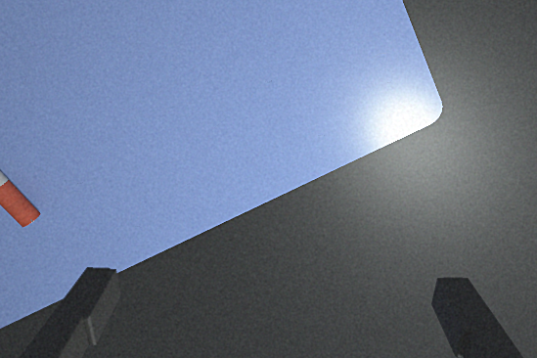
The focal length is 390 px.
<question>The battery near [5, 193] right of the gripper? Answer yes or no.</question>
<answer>no</answer>
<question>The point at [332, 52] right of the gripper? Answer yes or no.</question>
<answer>yes</answer>
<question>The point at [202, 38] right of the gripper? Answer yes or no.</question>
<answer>no</answer>
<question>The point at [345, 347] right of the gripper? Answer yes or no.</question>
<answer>yes</answer>
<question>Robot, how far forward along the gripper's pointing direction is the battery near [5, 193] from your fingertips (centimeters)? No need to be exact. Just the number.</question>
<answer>14</answer>
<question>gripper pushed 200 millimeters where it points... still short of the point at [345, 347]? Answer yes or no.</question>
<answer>no</answer>
